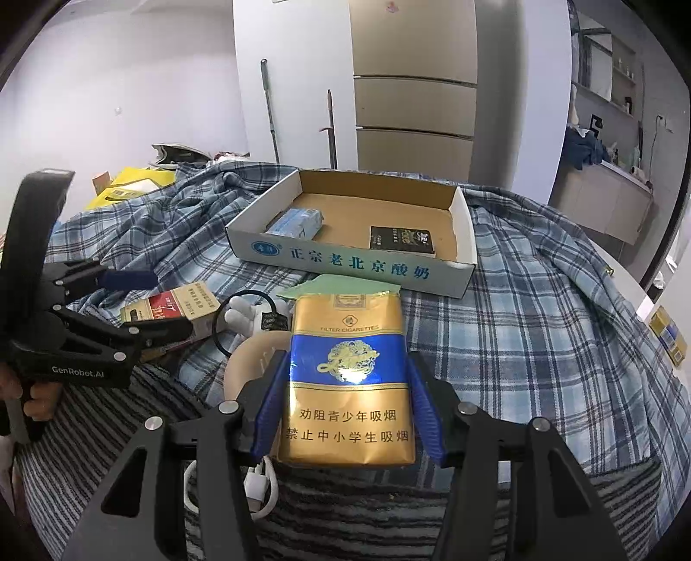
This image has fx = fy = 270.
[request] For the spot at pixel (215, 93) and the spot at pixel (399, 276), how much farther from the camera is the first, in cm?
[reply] 207.4 centimeters
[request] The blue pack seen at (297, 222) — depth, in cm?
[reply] 27.0 centimeters
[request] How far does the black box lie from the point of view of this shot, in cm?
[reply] 25.5 centimeters
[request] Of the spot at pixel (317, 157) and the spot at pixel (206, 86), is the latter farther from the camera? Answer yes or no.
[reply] yes
